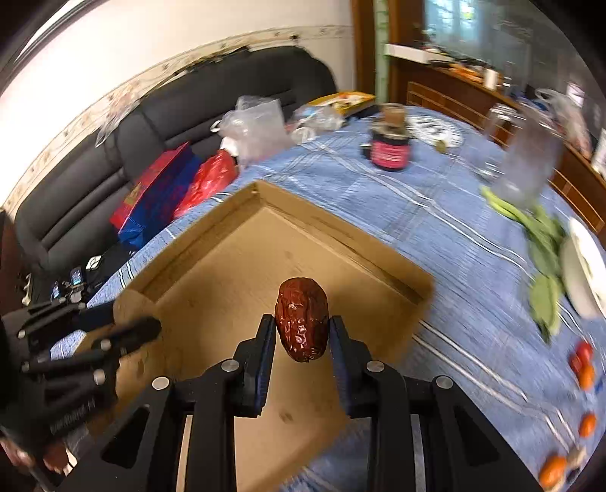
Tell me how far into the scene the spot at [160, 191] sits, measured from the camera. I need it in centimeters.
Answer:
It's roughly 54.0 cm from the lens.
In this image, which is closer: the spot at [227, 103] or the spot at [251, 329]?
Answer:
the spot at [251, 329]
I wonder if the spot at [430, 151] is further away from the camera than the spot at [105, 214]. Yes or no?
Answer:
no
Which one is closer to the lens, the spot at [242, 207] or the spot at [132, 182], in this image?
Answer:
Looks like the spot at [242, 207].
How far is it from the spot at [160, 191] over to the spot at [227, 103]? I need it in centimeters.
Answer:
Straight line: 52.5 cm.
